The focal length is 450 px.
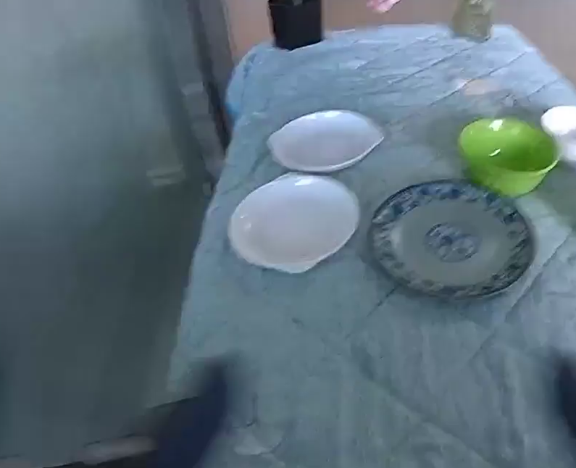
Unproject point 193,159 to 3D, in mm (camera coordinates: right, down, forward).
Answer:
(-262, -200, 1191)

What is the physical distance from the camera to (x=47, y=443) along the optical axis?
2.305ft

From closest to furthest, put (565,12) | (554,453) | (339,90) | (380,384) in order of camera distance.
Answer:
(554,453)
(380,384)
(339,90)
(565,12)

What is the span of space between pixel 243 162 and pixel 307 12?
463mm

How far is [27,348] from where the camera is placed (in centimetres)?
71.1

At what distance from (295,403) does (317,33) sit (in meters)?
0.825

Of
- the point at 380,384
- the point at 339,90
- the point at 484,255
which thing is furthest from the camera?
the point at 339,90

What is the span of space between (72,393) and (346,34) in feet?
3.241

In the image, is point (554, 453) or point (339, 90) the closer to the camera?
point (554, 453)

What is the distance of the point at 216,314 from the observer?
0.449 m

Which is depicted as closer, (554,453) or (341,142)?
(554,453)

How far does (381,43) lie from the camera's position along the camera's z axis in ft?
2.927

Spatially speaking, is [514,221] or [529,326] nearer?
[529,326]

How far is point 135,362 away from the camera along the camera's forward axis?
3.285ft

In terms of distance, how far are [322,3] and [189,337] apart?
2.617ft

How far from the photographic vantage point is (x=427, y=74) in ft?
2.488

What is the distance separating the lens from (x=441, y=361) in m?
0.363

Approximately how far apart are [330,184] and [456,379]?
0.291 m

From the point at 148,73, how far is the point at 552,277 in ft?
3.173

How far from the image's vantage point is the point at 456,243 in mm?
459

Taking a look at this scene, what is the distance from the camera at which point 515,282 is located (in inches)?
15.94

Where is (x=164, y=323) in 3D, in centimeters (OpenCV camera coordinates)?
(-32.4, 22.5, 110.7)

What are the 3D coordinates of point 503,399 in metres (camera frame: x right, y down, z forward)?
(0.174, 0.141, 0.323)
